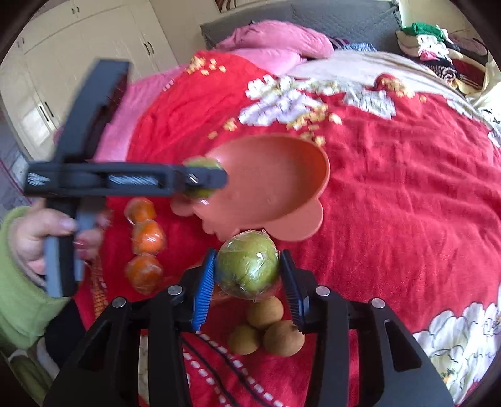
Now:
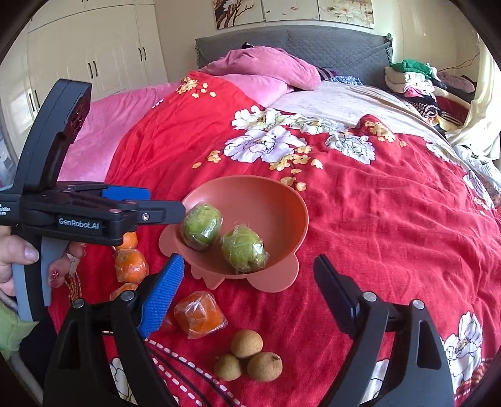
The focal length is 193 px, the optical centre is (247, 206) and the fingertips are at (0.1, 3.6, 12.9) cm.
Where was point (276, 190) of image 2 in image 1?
[295, 144]
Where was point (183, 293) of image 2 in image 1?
[195, 254]
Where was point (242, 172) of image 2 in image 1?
[258, 134]
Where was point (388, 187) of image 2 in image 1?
[412, 137]
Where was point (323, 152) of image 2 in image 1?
[341, 108]
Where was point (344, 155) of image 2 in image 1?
[362, 110]
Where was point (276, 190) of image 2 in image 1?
[294, 145]
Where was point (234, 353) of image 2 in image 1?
[250, 322]
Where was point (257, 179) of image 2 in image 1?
[274, 137]
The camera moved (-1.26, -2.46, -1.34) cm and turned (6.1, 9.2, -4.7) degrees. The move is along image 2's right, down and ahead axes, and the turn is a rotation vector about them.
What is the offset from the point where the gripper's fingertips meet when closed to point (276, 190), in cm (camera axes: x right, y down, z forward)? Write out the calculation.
Same point in image 1: (295, 144)
Lens distortion: too large to triangulate
Depth by eye ≈ 23.2 cm
Right of the camera = (x - centre x) × depth / focal length = (276 - 247) × 23.2 / 193 = 3.5 cm
Down from the camera = (y - centre y) × depth / focal length = (190 - 206) × 23.2 / 193 = -1.9 cm
From the fingertips = (right, down, depth) - fingertips = (3.5, -1.9, 23.2) - (0.1, 3.6, 12.9) = (3.4, -5.5, 10.3) cm
Between the fingers? no
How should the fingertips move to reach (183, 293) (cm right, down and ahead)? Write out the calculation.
Same point in image 1: (195, 254)
Lens distortion: too large to triangulate
Depth by eye ≈ 16.9 cm
Right of the camera ≈ -6.4 cm
Down from the camera ≈ 8.6 cm
From the fingertips = (right, down, depth) - fingertips = (-6.4, 8.6, 16.9) - (0.1, 3.6, 12.9) = (-6.5, 5.0, 4.0) cm
Between the fingers? no
